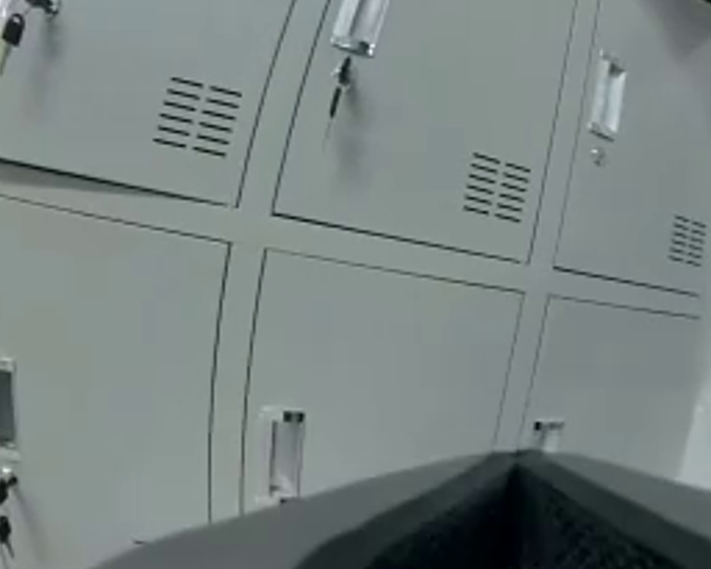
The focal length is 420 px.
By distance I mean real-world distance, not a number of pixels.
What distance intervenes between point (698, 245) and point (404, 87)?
437 millimetres

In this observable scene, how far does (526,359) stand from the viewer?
426mm

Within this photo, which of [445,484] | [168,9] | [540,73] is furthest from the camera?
[540,73]

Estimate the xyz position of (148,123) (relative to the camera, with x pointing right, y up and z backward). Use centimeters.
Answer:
(-19.0, 13.6, -37.0)

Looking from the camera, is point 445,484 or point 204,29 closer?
point 445,484

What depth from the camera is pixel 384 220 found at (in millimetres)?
399

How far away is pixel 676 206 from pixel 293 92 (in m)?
0.473

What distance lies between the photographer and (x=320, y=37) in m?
0.372

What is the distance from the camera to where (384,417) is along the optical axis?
42.1 cm

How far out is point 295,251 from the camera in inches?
15.61

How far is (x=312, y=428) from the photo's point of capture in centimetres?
41.6

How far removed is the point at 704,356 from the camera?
0.449 metres

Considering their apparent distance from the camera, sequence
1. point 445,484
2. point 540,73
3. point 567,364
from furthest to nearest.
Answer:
point 567,364 > point 540,73 > point 445,484

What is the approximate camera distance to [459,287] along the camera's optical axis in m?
0.411

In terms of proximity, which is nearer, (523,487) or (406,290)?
(523,487)

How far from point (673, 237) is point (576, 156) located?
183 millimetres

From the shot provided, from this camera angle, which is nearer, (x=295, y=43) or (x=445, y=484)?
(x=445, y=484)

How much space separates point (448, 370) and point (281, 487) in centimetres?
20.5

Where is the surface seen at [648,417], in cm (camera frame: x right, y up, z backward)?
(37.2, -19.0, -45.0)

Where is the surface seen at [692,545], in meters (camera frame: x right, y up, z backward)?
(0.052, -0.047, -0.049)

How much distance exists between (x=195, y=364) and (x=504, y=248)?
12.49 inches

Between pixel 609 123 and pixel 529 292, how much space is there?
0.748 feet

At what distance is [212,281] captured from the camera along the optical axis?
15.50 inches
